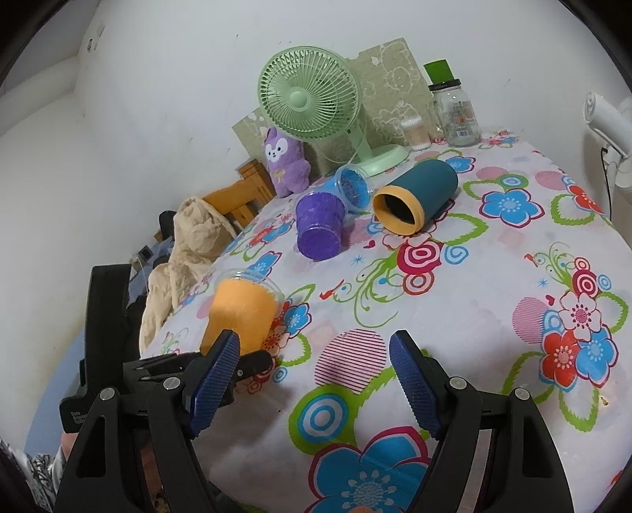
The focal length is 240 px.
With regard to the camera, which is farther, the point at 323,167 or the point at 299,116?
the point at 323,167

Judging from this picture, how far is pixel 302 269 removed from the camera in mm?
322

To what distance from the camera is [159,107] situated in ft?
2.23

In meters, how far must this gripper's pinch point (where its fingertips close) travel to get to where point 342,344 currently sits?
0.07

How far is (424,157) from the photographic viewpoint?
428 millimetres

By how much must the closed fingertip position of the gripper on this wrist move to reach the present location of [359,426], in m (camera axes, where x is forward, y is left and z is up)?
(0.002, -0.028, -0.065)

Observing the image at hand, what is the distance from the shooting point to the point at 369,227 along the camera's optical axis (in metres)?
0.31

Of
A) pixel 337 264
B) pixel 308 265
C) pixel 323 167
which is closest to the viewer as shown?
pixel 337 264

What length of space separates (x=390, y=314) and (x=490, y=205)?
183 millimetres

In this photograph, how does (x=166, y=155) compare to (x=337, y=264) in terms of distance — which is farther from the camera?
(x=166, y=155)

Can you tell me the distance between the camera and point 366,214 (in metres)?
0.35

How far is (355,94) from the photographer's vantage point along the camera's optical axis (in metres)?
0.36

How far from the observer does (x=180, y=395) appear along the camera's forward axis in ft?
0.22

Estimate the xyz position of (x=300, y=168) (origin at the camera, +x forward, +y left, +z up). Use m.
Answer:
(0.623, 0.038, 0.278)

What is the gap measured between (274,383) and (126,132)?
4.465ft

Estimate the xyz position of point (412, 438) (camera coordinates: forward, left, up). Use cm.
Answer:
(10.8, -5.8, -9.8)

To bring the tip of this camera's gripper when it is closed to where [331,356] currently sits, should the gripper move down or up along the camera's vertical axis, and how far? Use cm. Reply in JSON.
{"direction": "down", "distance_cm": 3.4}

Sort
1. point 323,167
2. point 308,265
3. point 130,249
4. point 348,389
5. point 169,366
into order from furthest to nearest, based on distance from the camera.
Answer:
point 130,249 → point 323,167 → point 308,265 → point 169,366 → point 348,389

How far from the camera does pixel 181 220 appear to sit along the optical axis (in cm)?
82.4

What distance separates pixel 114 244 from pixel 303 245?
1.45 metres

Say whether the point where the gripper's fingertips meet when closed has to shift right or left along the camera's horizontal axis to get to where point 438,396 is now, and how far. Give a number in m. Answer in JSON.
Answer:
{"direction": "right", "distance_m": 0.040}

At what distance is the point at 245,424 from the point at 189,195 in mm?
1063

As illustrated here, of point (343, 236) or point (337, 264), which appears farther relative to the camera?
point (343, 236)

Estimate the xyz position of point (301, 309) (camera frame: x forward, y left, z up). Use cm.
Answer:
(25.8, 1.4, -4.3)

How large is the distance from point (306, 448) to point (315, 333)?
0.11 metres

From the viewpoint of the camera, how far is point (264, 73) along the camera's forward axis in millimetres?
369

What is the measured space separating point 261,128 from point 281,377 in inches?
28.83
